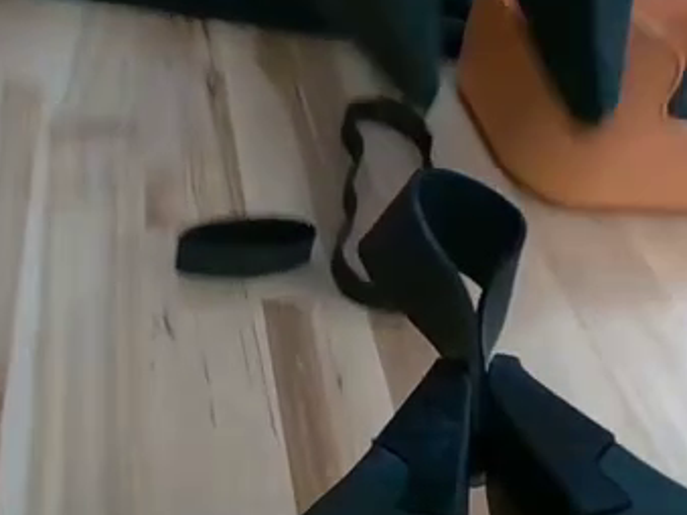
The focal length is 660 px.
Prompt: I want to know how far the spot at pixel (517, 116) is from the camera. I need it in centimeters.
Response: 35.8

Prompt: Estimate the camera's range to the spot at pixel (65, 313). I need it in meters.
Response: 0.251

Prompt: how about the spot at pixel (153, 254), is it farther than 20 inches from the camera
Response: no

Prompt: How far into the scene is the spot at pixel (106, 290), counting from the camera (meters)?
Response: 0.261

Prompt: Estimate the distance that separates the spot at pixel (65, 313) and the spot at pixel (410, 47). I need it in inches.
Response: 7.2

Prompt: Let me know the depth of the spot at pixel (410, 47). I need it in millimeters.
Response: 116

